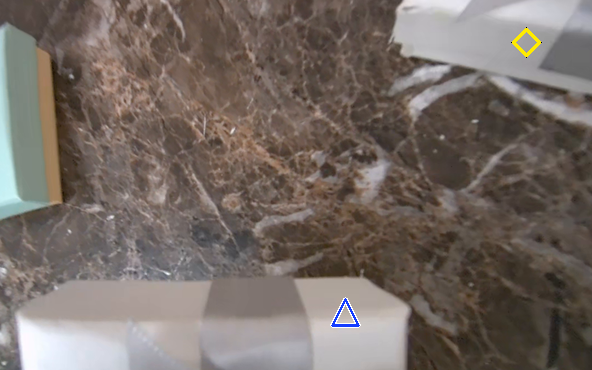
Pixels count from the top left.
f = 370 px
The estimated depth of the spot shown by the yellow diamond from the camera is 112 mm.
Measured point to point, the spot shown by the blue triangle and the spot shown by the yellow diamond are 85 mm apart.
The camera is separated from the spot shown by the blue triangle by 68 mm.
